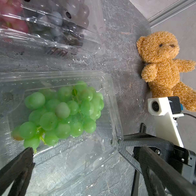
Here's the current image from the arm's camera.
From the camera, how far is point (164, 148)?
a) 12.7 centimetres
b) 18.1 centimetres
b

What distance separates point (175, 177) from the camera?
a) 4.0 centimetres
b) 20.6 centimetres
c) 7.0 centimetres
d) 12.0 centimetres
c

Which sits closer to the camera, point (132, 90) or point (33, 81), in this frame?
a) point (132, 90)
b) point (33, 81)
b

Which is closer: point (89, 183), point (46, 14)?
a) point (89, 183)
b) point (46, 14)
b

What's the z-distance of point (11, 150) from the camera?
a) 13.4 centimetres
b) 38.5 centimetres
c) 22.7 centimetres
a

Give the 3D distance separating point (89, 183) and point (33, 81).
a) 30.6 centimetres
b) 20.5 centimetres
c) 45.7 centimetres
b

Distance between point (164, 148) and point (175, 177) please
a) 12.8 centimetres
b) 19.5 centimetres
a

